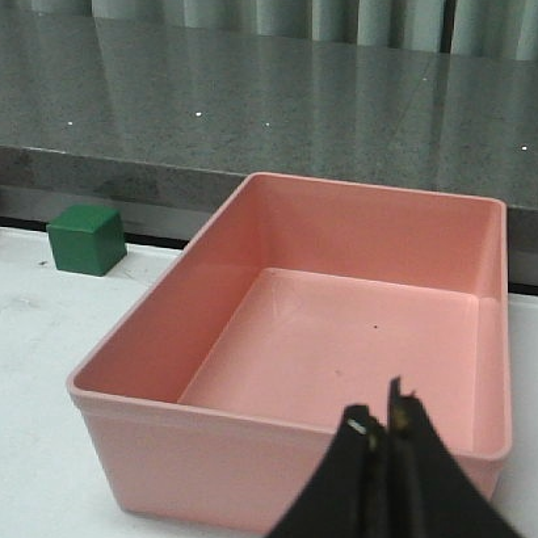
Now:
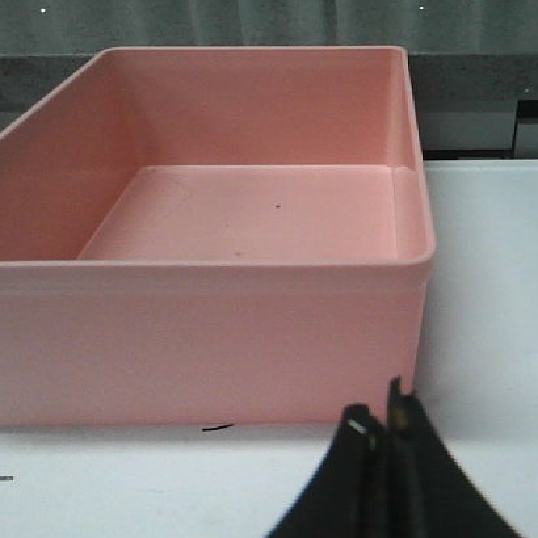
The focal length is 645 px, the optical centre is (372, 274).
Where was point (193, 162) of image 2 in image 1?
[307, 269]
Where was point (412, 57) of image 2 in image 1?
[510, 209]
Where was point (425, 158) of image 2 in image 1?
[510, 291]
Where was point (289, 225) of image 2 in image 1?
[383, 347]
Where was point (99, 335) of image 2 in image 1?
[234, 464]
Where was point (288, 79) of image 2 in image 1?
[399, 215]
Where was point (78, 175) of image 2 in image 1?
[218, 286]
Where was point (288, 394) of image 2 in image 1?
hidden
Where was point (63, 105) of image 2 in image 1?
[216, 231]
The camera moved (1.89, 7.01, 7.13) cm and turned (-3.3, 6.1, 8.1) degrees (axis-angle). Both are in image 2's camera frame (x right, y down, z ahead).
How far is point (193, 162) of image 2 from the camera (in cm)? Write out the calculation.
In image 1: (307, 269)
Lens distortion: small
Corrected for the turn = (307, 269) rotated by (3.3, -6.1, -8.1) degrees = (234, 246)
Disparity in y = 246 - 162 = 84 px
Pixels from centre = 246 - 274 = -28 px
Depth = (focal length * move down - pixels from centre * move ahead) / disparity = (645 * 7.01 - (-28) * 7.13) / 84 = (4521.45 - (-199.64)) / 84 = 4721.09 / 84 = 56.2 cm
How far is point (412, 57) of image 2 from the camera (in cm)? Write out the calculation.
In image 1: (510, 209)
Lens distortion: small
Corrected for the turn = (510, 209) rotated by (3.3, -6.1, -8.1) degrees = (428, 159)
Disparity in y = 159 - 57 = 102 px
Pixels from centre = 159 - 274 = -115 px
Depth = (focal length * move down - pixels from centre * move ahead) / disparity = (645 * 7.01 - (-115) * 7.13) / 102 = (4521.45 - (-819.95)) / 102 = 5341.4 / 102 = 52.4 cm
